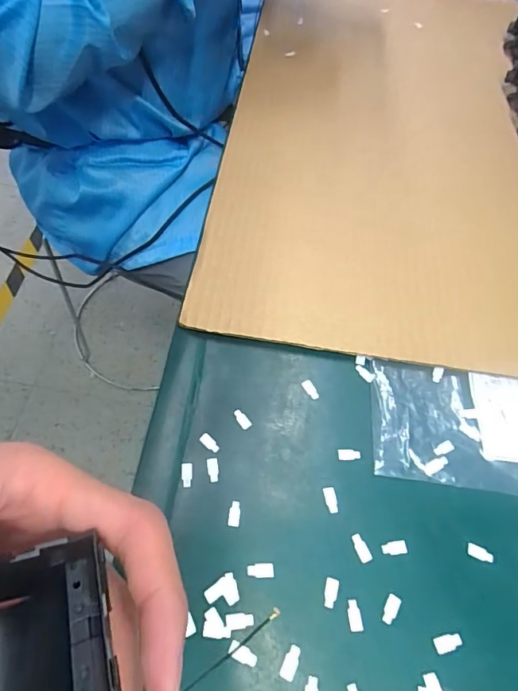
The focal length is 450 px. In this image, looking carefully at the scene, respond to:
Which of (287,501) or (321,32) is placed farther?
(321,32)

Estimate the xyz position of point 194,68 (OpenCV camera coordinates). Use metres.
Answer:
(-0.072, -0.304, 0.459)

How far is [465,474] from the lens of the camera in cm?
23.4

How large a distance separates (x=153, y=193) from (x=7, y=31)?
0.22 metres

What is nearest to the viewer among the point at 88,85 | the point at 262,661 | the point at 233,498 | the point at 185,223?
the point at 262,661

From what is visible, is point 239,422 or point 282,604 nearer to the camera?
point 282,604

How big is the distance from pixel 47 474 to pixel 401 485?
0.529 ft

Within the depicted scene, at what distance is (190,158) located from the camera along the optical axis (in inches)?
20.45

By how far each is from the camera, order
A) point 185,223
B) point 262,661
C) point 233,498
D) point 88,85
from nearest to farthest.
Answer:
point 262,661 < point 233,498 < point 88,85 < point 185,223

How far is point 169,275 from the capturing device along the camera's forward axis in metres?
0.53

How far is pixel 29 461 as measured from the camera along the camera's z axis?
0.15 meters

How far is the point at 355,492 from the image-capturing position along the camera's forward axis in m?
0.23

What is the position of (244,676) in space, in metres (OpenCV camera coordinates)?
(-0.007, 0.127, 0.188)

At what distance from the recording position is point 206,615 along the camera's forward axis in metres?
0.20

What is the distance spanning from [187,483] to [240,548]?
37 millimetres

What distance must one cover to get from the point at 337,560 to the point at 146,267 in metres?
0.41

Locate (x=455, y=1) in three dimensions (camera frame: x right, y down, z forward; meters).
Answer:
(0.238, -0.421, 0.522)

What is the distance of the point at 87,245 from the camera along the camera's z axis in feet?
1.78

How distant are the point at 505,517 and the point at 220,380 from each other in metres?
0.15

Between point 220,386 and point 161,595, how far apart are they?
0.12 m

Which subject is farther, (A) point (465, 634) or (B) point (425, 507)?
(B) point (425, 507)

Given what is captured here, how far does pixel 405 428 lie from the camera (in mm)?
244

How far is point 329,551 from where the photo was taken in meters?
0.21
